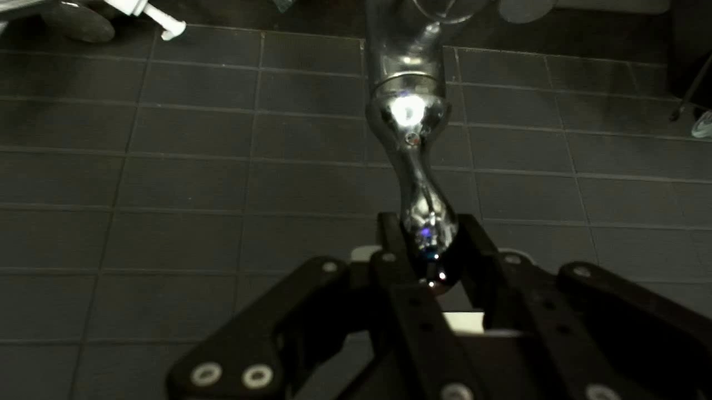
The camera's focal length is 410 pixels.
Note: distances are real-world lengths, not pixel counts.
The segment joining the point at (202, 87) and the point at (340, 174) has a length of 15 centimeters.
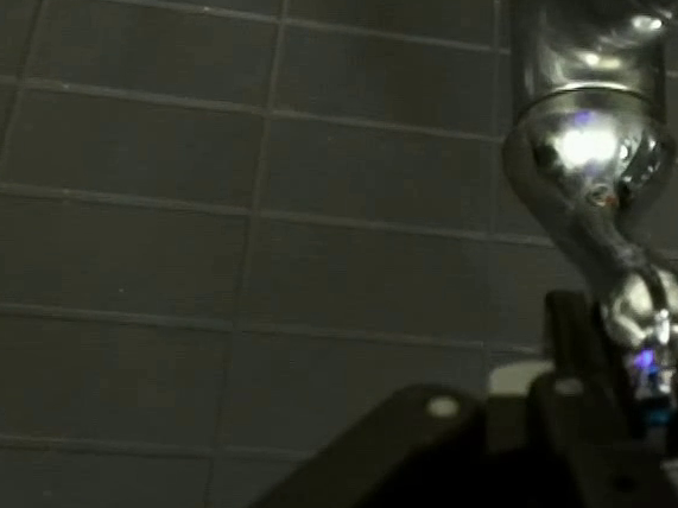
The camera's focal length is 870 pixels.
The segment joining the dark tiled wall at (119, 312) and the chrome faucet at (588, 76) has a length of 21 centimeters.
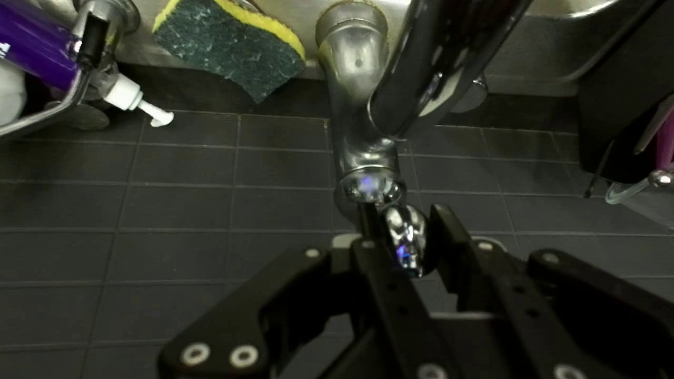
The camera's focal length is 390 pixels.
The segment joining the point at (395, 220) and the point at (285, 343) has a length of 7 centimeters.
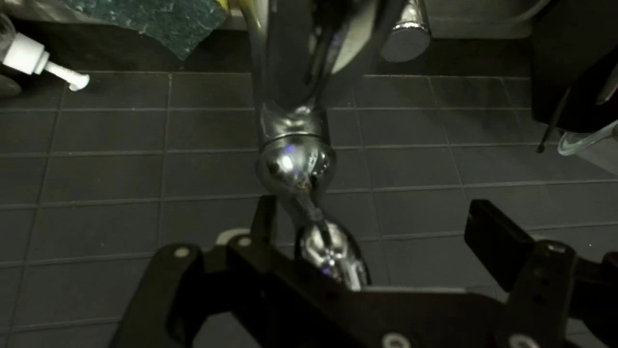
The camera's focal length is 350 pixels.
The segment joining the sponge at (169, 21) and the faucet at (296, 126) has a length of 16 centimeters.
